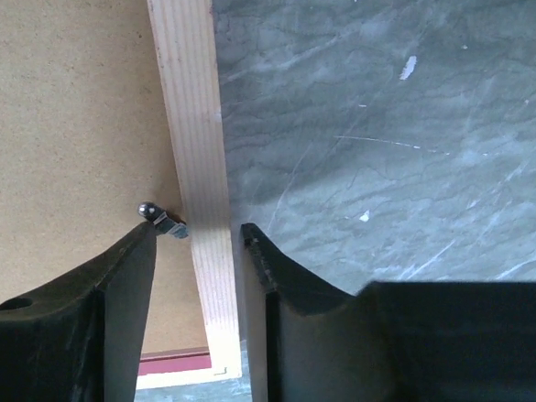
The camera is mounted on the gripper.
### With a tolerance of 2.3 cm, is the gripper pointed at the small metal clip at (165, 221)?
yes

